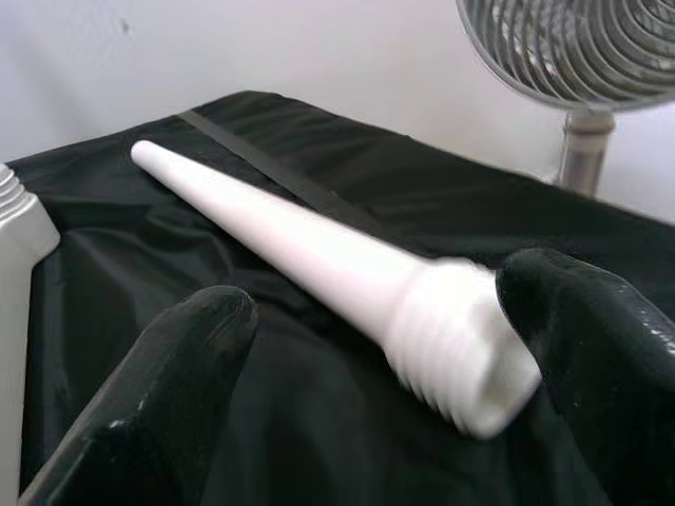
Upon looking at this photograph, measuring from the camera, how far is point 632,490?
0.063 metres

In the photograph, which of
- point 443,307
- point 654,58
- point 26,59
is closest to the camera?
point 443,307

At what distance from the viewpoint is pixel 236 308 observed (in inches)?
3.51

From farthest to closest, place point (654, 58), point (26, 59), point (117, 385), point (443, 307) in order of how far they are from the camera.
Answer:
point (26, 59) > point (654, 58) > point (443, 307) > point (117, 385)

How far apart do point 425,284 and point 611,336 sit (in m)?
0.054

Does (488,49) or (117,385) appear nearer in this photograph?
(117,385)

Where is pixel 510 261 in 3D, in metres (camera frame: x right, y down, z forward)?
(0.038, 0.003, 0.095)

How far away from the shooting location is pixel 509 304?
0.096m

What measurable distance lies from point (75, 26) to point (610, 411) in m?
0.600

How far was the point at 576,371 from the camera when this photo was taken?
0.073 meters

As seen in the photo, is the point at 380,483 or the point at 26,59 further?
the point at 26,59

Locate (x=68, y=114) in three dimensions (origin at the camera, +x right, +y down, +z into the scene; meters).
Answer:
(-0.325, -0.159, 0.507)

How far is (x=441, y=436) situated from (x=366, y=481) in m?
0.024

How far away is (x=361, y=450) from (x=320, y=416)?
17mm

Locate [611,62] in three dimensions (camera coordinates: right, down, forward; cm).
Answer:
(19.7, -13.4, 30.8)

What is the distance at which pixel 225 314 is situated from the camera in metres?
0.083

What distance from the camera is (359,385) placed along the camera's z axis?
140 millimetres

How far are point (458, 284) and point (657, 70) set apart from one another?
282 millimetres

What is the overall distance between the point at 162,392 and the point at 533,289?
70 mm

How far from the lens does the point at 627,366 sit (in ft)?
0.200

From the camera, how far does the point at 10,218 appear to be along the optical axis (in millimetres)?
287

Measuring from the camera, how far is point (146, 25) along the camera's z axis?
0.495 meters

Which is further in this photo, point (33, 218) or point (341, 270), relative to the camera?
point (33, 218)
